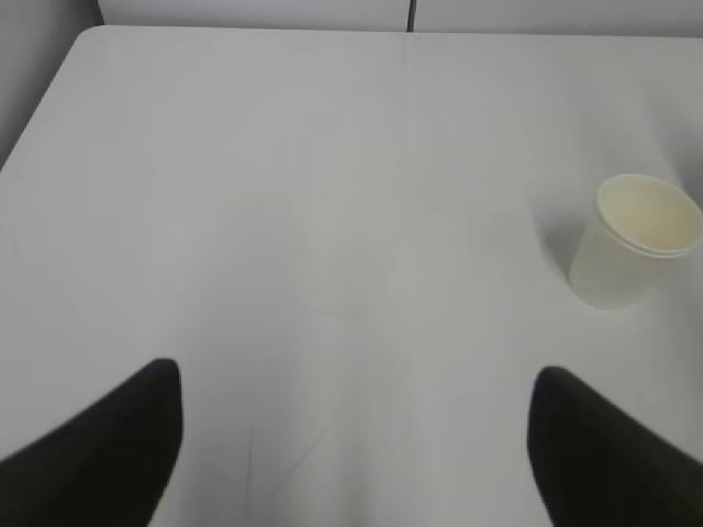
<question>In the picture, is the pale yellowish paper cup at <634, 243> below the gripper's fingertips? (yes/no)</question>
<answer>No.</answer>
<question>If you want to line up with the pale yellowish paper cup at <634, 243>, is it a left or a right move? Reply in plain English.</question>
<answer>right</answer>
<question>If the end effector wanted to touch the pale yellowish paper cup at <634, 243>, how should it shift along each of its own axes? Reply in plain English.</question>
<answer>Shift 7.0 in to the right, 2.0 in down and 8.9 in forward.</answer>
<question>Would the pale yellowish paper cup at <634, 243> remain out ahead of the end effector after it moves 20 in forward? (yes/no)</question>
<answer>no</answer>
